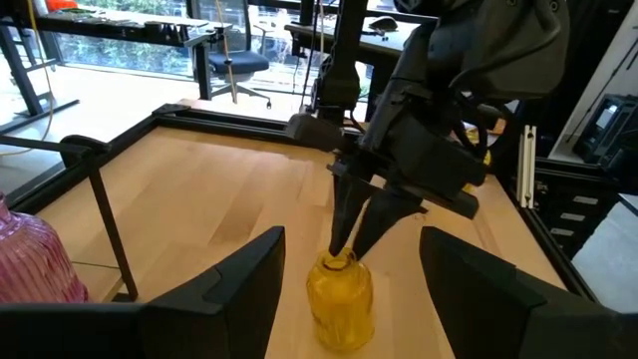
Q1. For the next grasp on the pink vase at pixel (38,277), shift left or shift right? Answer in a sentence.
A1. The answer is left.

Q2. you're the gripper. is the yellow vase at pixel (340,280) less than 30 cm from your fingertips?
A2. yep

Q3. In the wrist-mounted camera's frame, is an up or a down shift needed to point at the pink vase at pixel (38,277)? Answer in a sentence.
A3. Move the hand down.

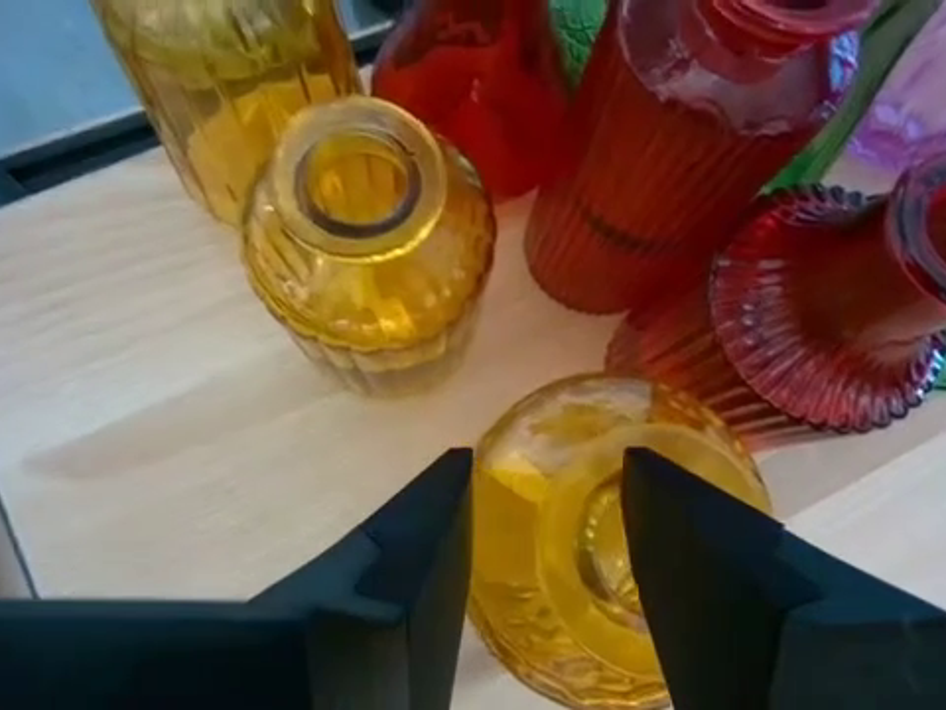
Q4. For the next grasp on the red vase at pixel (803,346), shift left or shift right? Answer in a sentence.
A4. The answer is right.

Q5. you're the gripper. is the yellow vase at pixel (369,225) less than 9 cm from your fingertips?
A5. yep

Q6. In the wrist-mounted camera's frame, is an up or a down shift needed to point at the red vase at pixel (803,346)? Answer in a sentence.
A6. Move the hand up.

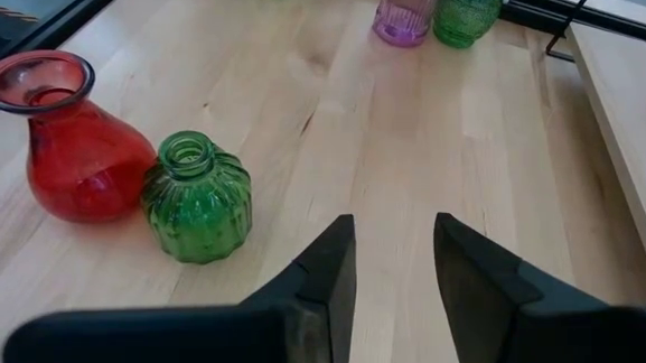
Q7. For the next grasp on the ribbed pink vase at pixel (404,12), shift left or shift right? Answer in a sentence.
A7. The answer is right.

Q8. you're the gripper. is the green vase at pixel (197,183) less than 7.3 cm from your fingertips?
A8. nope

Q9. In the wrist-mounted camera's frame, is an up or a down shift needed to point at the ribbed pink vase at pixel (404,12)? Answer in a sentence.
A9. Move the hand up.

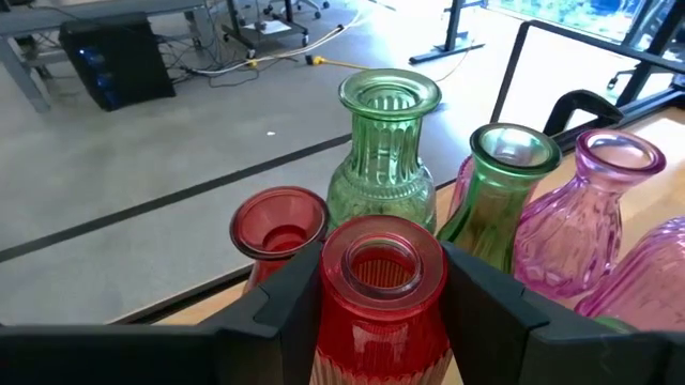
Q10. For the next grasp on the pink vase at pixel (567,244), shift left or shift right? Answer in a sentence.
A10. The answer is right.

Q11. you're the gripper. is the red vase at pixel (383,342) less than 1 cm from your fingertips?
A11. nope

